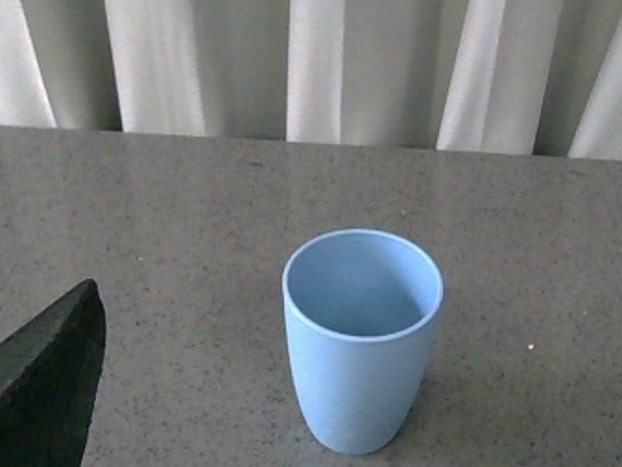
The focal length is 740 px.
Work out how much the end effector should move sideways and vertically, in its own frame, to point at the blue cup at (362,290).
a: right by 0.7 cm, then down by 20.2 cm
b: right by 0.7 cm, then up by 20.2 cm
a: right by 0.7 cm, then down by 20.2 cm
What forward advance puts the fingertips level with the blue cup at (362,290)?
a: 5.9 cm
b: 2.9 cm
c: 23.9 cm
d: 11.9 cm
c: 23.9 cm
